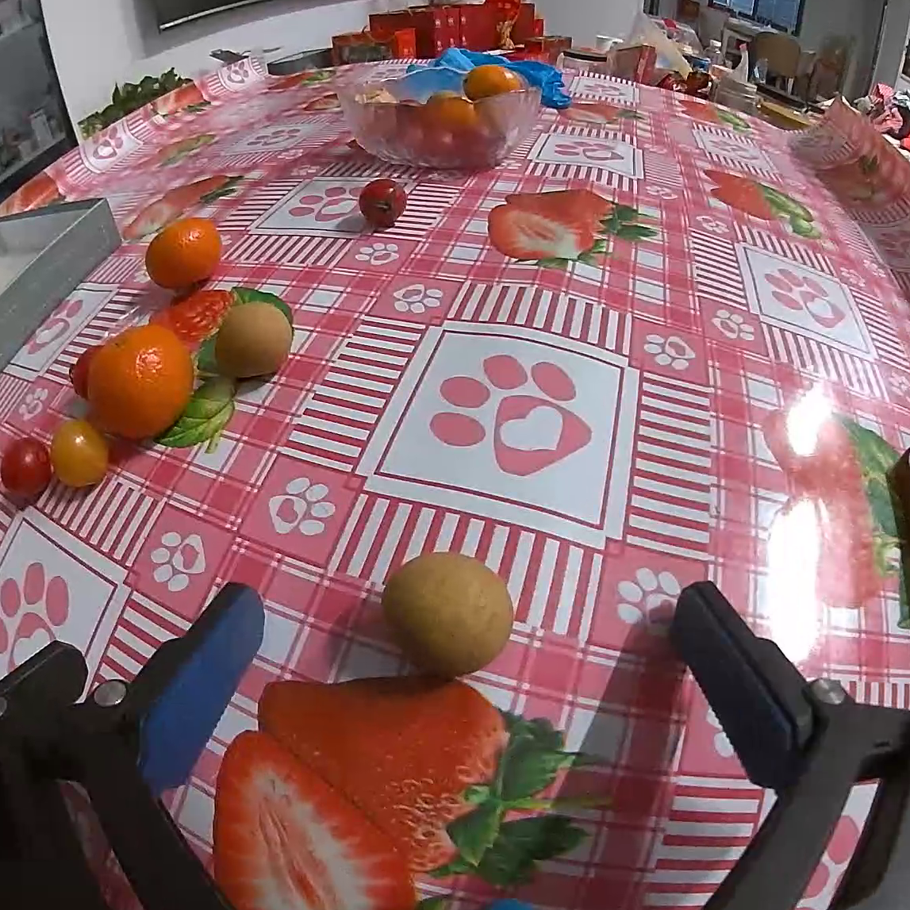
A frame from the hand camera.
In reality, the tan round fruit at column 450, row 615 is 2.4 cm wide.
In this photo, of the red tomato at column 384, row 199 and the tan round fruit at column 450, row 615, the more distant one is the red tomato.
